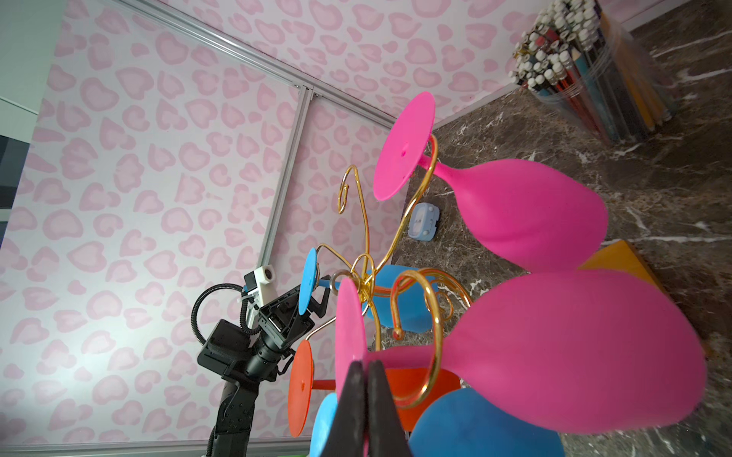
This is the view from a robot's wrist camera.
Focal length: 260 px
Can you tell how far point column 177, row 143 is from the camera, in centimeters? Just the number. 68.7
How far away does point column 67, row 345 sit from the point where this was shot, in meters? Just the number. 0.628
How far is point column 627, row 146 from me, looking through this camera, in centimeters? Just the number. 33.7
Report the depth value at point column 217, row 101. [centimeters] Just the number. 71.2
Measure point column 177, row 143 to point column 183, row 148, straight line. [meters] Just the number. 0.017
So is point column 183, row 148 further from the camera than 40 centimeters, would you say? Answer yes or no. Yes.
